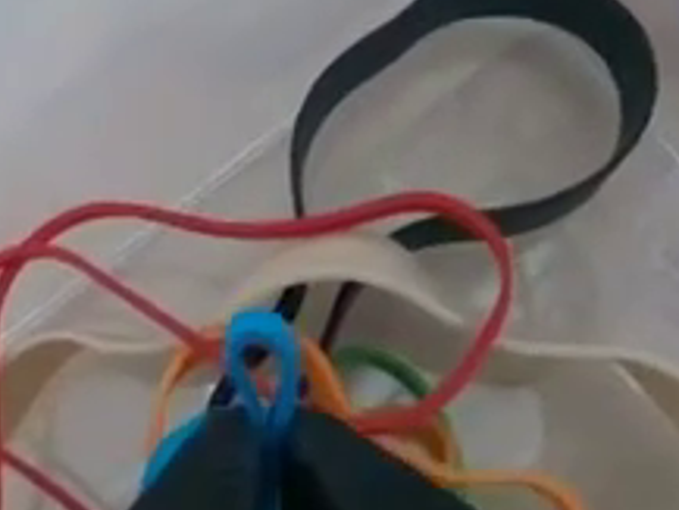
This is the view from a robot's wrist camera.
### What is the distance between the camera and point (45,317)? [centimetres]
17.5 centimetres

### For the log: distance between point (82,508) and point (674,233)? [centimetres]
10.7 centimetres

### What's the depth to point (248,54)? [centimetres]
18.6 centimetres

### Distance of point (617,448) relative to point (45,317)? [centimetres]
9.8 centimetres

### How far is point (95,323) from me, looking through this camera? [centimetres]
17.5 centimetres

